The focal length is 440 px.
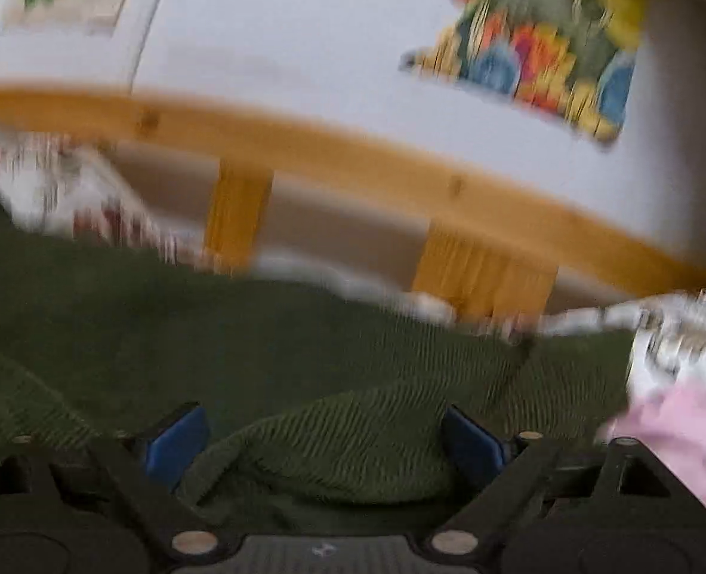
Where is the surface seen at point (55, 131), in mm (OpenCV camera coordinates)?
(-314, -172, 376)

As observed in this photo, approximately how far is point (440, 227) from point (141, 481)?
0.327 meters

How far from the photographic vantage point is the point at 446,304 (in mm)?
370

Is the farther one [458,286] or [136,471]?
[458,286]

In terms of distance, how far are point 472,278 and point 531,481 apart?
1.008 feet

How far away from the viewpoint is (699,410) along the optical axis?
18.2 cm

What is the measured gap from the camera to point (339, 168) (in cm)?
36.1

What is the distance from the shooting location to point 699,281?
34.2cm

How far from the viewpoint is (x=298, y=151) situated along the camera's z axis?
36.2 centimetres

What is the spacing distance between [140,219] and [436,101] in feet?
1.006

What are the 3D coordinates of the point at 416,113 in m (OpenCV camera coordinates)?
(0.064, -0.170, 0.411)

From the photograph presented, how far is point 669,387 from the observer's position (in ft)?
0.686

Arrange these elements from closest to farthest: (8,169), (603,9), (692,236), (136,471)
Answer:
(136,471)
(8,169)
(603,9)
(692,236)

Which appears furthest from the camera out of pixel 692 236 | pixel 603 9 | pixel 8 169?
pixel 692 236

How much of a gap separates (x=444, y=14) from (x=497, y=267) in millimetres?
263

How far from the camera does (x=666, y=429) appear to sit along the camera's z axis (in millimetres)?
173

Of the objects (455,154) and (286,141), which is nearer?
(286,141)

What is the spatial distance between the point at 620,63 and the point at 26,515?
54.4cm

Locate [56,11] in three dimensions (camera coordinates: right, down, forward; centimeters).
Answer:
(-38.8, -38.0, 40.9)

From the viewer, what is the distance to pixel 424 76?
1.319 feet

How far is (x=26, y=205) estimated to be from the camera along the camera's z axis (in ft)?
1.023

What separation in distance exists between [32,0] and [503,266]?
2.289ft

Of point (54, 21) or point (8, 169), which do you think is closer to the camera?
point (8, 169)
